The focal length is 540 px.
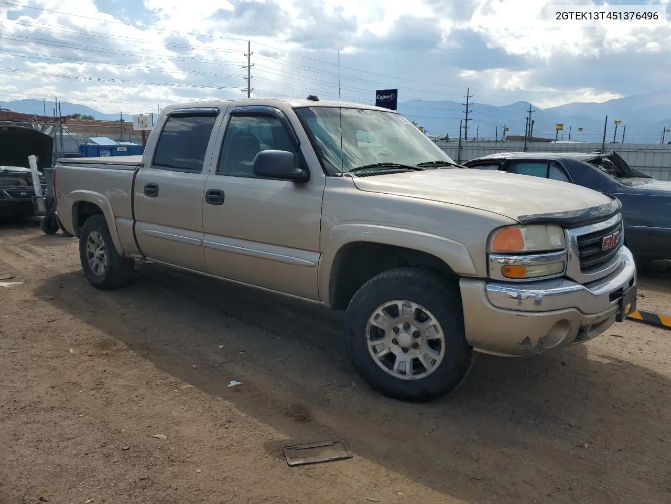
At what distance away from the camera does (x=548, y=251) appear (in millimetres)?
3111

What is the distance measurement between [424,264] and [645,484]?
5.69 feet

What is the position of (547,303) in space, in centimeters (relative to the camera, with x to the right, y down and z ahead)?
(119, 29, 300)

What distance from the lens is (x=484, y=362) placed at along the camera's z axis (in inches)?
167

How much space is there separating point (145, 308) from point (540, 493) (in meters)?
4.17

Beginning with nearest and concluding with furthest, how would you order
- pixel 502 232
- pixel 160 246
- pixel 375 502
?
pixel 375 502 → pixel 502 232 → pixel 160 246

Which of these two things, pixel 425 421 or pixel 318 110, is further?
pixel 318 110

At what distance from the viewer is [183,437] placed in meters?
3.13

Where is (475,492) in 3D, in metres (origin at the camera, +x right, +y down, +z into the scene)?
(0.69, 1.19, 2.67)

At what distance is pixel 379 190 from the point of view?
3584 millimetres

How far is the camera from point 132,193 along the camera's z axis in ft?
17.4

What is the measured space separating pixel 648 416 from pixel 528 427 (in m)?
0.83

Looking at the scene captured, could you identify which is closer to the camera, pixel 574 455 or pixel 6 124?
pixel 574 455

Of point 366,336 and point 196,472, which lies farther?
point 366,336

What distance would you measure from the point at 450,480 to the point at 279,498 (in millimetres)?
879

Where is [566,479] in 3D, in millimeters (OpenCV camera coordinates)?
(1190, 1172, 2766)

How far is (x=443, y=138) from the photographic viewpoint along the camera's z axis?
30.4 meters

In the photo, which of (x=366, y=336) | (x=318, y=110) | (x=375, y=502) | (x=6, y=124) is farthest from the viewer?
(x=6, y=124)

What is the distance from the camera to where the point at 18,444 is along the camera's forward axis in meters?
3.04

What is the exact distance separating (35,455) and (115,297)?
10.2ft

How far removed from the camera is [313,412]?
11.3ft

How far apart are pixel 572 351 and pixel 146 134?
3620 centimetres

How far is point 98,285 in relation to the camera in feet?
19.9
